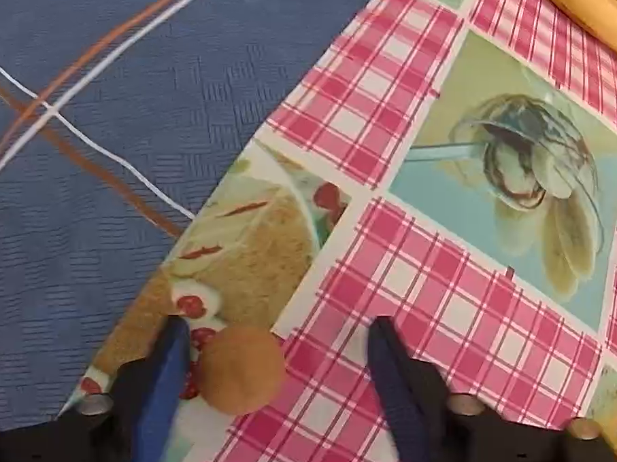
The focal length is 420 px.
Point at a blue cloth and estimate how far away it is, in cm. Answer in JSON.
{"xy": [56, 250], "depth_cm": 13.4}
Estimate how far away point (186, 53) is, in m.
0.170
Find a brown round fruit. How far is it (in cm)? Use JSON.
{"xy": [241, 363], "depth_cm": 10.7}
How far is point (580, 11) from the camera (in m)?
0.201
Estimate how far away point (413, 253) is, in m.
0.143
